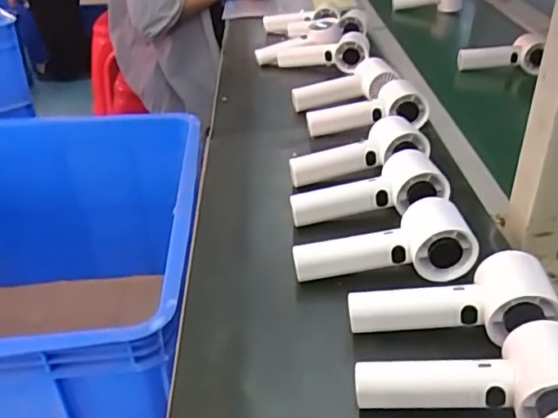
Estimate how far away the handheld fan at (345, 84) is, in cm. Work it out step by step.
Opposite edges: (295, 109), (393, 69)
True size ≈ 15.6 cm
Size in the image = sqrt((393 - 295)^2 + (109 - 69)^2) = 106 px
Focal length ≈ 560 px
Depth = focal length * true size / size in the image = 560 * 15.6 / 106 = 82.4 cm
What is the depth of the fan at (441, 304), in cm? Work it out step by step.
Opposite edges: (353, 333), (549, 279)
True size ≈ 16.1 cm
Size in the image = sqrt((549 - 353)^2 + (333 - 279)^2) = 203 px
Depth = focal length * true size / size in the image = 560 * 16.1 / 203 = 44.4 cm
